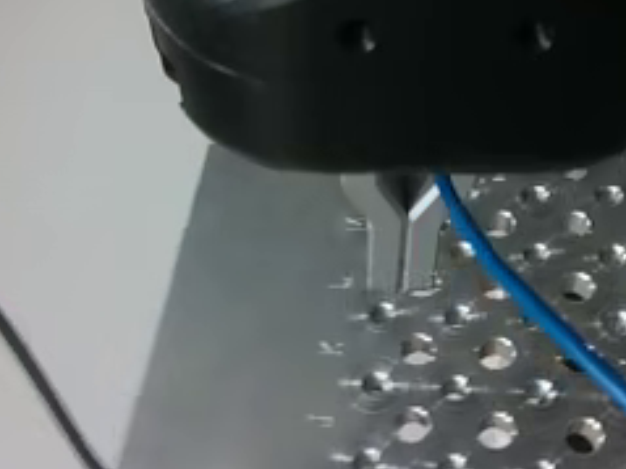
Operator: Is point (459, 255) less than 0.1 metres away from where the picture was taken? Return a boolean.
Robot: False
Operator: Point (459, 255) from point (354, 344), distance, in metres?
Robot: Looks like 0.039 metres.
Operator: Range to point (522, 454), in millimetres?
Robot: About 185 millimetres from the camera.
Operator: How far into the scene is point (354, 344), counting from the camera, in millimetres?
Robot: About 208 millimetres from the camera.
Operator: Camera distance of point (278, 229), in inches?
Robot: It's 9.2 inches away.
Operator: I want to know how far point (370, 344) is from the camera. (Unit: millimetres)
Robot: I'd estimate 207 millimetres.
